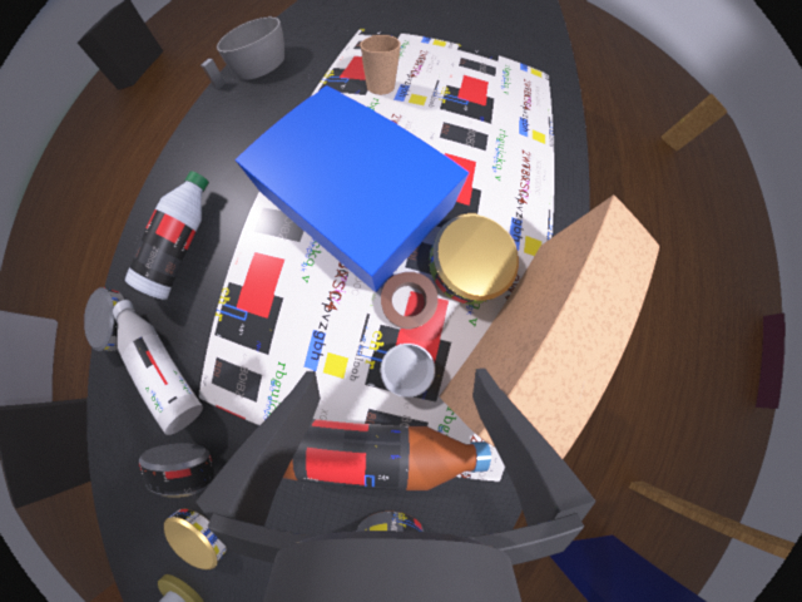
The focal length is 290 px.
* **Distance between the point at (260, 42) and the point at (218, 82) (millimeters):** 110
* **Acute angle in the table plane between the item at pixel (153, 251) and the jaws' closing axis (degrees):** 67
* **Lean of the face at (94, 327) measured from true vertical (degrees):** 90
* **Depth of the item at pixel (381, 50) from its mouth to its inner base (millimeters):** 72
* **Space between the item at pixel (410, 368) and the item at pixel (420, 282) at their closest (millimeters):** 14
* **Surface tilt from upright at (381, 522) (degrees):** 0
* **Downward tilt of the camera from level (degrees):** 81
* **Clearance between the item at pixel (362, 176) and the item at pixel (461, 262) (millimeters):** 9
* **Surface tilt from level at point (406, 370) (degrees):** 0
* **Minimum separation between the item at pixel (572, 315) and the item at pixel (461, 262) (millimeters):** 12
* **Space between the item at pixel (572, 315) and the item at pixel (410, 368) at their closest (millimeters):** 19
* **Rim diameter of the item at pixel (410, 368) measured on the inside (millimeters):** 45
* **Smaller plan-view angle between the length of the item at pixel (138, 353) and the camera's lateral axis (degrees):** 45
